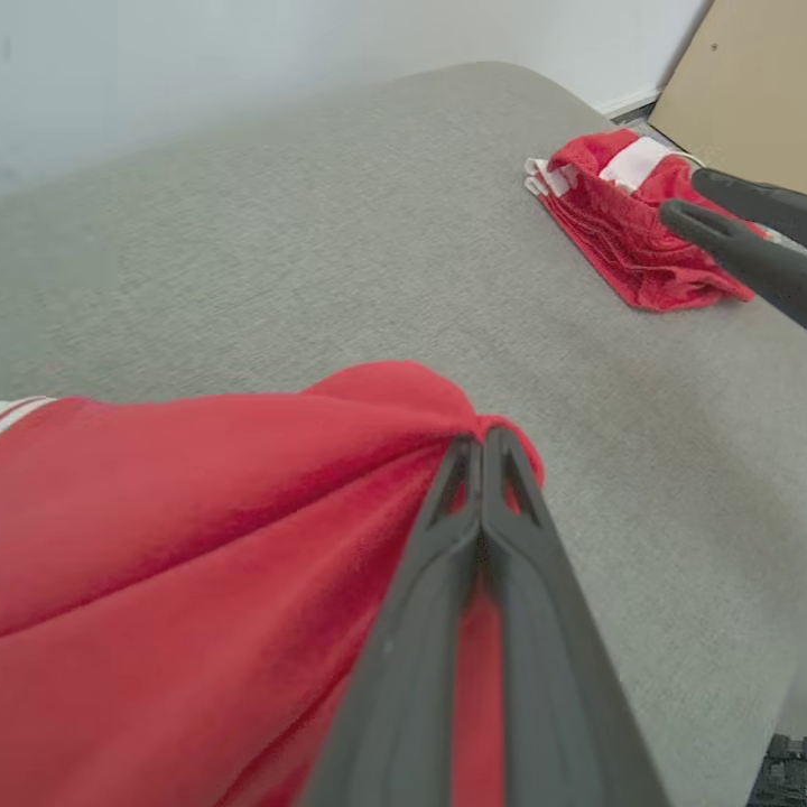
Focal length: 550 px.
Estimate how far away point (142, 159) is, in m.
0.318
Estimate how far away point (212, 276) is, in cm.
27.2
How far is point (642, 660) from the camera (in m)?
0.240
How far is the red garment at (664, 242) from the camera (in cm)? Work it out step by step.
Physical size ≈ 15.0 cm
Endpoints: (577, 139), (714, 302)
Size in the image = √((714 − 577)² + (302 − 139)²) = 213 px
Depth = focal length × physical size / size in the image = 550 × 15.0 / 213 = 38.7 cm
